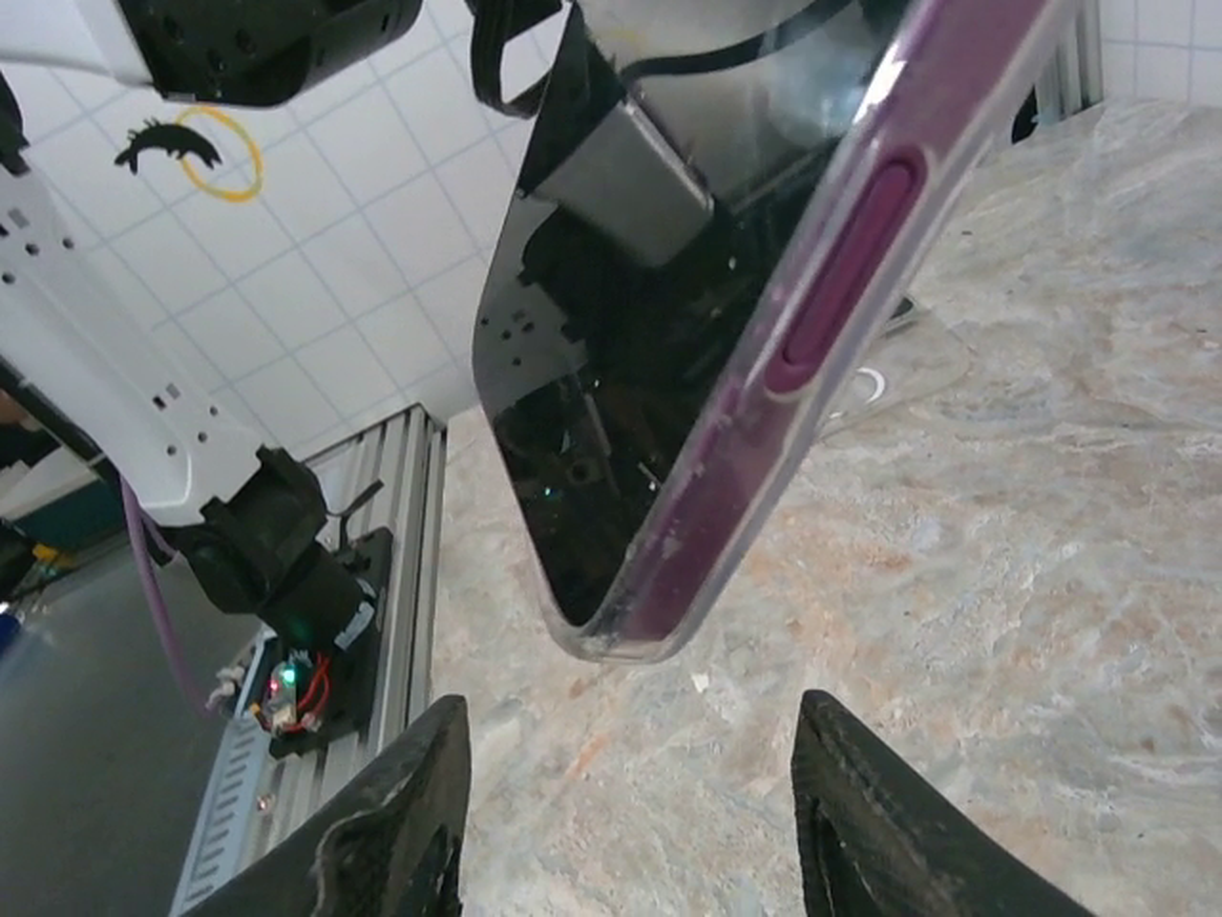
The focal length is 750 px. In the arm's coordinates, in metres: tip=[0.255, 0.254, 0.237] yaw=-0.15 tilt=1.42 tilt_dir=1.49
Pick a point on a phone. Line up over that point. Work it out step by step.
Phone: pixel (867, 115)
Where the gripper would land: (634, 732)
Gap right in the picture ≈ 0.044 m
Gap up in the picture ≈ 0.001 m
Picture right, in the arm's axes = (cos(yaw), sin(yaw)) = (cos(-0.15), sin(-0.15)) = (0.989, -0.149)
Picture up, in the arm's axes = (-sin(yaw), cos(yaw)) = (0.149, 0.989)
Move = gap right · picture right + gap up · picture up = 0.044 · (0.989, -0.149) + 0.001 · (0.149, 0.989) = (0.044, -0.006) m
Target = tip + move = (0.255, 0.254) + (0.044, -0.006) = (0.299, 0.248) m
Length of the move = √(0.044² + (-0.006)²) = 0.044 m
Lined up before the move (within 0.02 m)? 0.044 ≥ 0.02, so no
